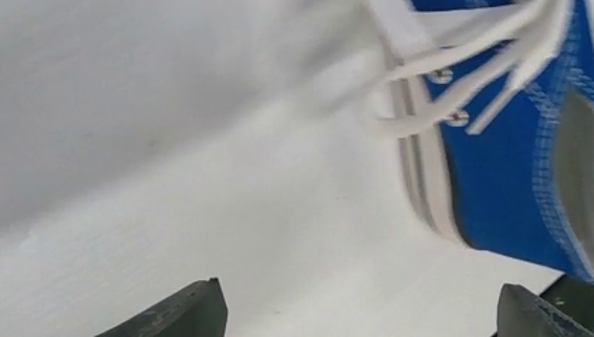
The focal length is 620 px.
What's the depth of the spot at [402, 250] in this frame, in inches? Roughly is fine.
The spot at [402, 250] sits about 11 in away.
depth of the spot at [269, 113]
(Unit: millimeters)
The spot at [269, 113] sits about 221 mm away.
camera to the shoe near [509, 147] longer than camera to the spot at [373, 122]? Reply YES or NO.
NO
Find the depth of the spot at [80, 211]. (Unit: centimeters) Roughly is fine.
Roughly 20 cm from the viewpoint.
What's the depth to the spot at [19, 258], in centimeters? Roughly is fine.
I'd say 19 cm.
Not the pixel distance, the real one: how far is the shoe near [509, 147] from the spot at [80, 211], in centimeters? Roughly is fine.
I get 14 cm.
